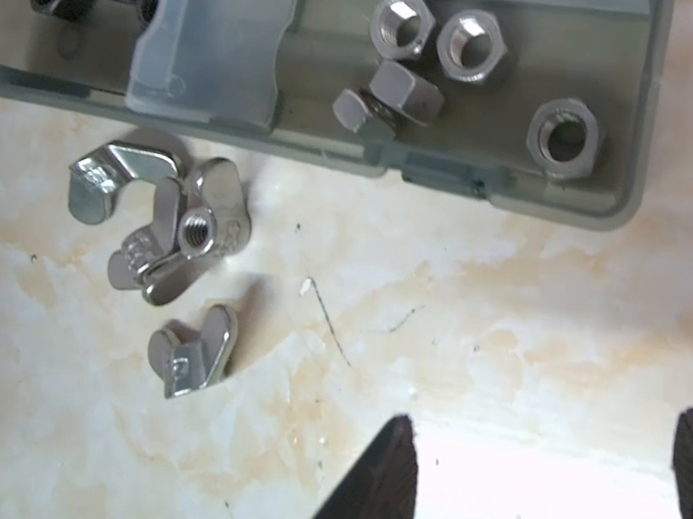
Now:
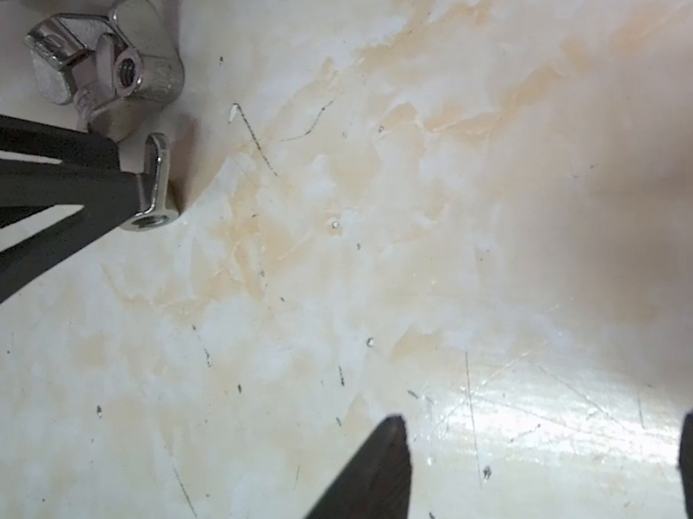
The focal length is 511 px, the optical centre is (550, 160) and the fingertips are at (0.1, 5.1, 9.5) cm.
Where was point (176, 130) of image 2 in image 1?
[236, 291]
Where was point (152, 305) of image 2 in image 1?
[176, 468]
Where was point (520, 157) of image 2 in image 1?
[625, 414]
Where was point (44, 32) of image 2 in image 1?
[97, 163]
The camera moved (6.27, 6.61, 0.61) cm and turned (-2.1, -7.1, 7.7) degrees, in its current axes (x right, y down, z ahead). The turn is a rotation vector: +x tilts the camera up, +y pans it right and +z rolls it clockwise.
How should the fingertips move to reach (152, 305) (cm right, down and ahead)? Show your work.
Same point in image 1: (176, 468)
Lens distortion: small
Without the rotation = (176, 468) rotated by (2.1, 7.1, -7.7) degrees = (310, 461)
Shift in x = 310 - 152 = 158 px
Pixels from centre = 310 - 550 = -240 px
Depth = (focal length * move right - pixels from centre * move ahead) / shift = (511 * 6.27 - (-240) * 0.61) / 158 = (3203.97 - (-146.4)) / 158 = 3350.37 / 158 = 21.2 cm
Right of the camera ~ -16.5 cm
Down from the camera ~ 5.6 cm
Offset = (right, down, depth) - fingertips = (-16.5, 5.6, 21.2) - (0.1, 5.1, 9.5) = (-16.6, 0.5, 11.7) cm
If I closed now, would that point be between the fingertips? no
